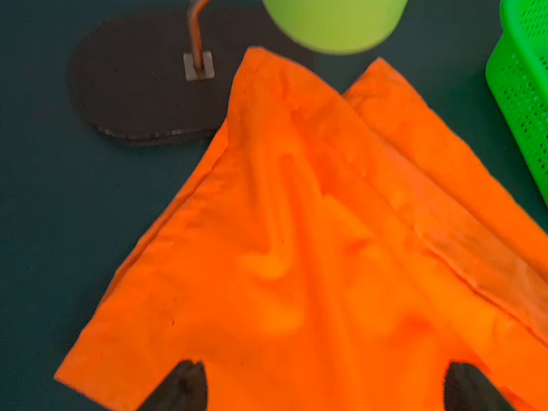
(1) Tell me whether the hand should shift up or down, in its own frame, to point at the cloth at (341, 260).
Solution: down
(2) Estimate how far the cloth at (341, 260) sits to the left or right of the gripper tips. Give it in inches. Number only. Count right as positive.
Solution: +0.5
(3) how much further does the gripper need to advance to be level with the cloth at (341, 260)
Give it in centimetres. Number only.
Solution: 19.8
